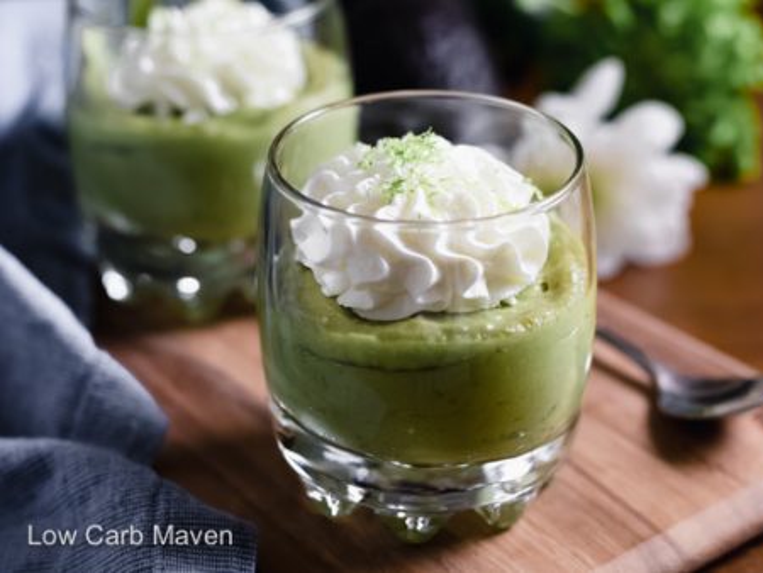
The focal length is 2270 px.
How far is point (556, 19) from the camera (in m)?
0.766
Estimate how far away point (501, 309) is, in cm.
52.5
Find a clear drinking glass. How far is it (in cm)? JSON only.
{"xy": [428, 367], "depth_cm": 51.7}
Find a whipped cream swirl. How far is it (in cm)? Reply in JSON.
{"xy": [421, 248], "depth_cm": 51.7}
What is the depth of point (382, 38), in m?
0.714
